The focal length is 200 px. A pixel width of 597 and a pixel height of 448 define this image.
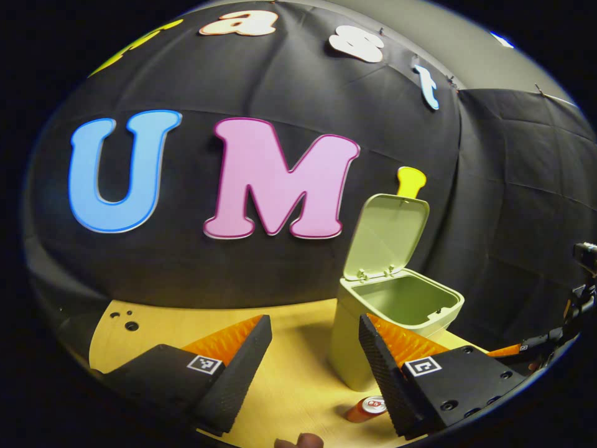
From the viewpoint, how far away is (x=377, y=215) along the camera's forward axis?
334 mm

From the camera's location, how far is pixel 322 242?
0.557m

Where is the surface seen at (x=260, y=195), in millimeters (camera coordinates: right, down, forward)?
(-87, -75, 446)

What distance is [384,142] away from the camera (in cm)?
51.2

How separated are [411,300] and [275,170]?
0.482 m

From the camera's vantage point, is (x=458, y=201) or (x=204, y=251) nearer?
(x=204, y=251)

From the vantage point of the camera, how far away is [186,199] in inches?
15.45

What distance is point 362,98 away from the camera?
43.7 cm

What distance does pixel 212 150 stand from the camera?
1.231 ft

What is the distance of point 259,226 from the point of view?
1.579ft

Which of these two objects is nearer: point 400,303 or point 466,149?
point 400,303

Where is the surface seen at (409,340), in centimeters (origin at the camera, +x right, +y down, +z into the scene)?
(6.7, 8.2, 8.9)

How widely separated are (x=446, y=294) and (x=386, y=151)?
1.561 feet

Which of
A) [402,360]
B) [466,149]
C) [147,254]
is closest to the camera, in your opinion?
[402,360]

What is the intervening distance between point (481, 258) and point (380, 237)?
0.730m

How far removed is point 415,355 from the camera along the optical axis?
71mm

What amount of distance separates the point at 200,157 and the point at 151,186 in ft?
0.440

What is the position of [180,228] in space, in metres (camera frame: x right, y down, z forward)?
(-0.275, 0.009, 0.406)

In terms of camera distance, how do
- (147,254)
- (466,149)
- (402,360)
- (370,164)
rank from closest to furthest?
(402,360) < (147,254) < (370,164) < (466,149)

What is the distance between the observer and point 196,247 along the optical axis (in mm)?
435

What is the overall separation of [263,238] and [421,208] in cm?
38.3

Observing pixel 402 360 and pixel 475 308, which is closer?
pixel 402 360

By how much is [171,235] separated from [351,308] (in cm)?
42.6
